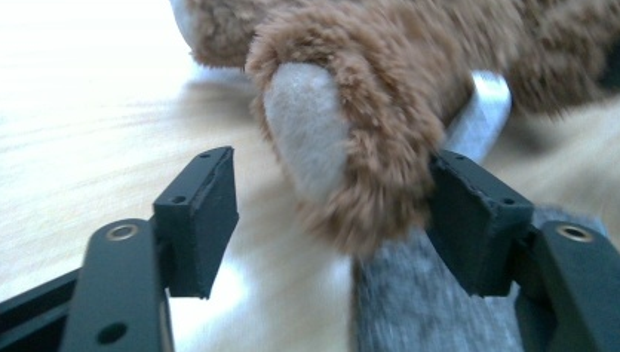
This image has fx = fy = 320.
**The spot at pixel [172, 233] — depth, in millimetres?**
78

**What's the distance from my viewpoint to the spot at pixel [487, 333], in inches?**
6.6

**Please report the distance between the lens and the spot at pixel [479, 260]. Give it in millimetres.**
77

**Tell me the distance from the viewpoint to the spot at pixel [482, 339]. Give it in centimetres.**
16.7

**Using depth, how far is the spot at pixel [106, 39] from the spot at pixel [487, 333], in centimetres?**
32.0

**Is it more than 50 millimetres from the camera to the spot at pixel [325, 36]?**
Yes.

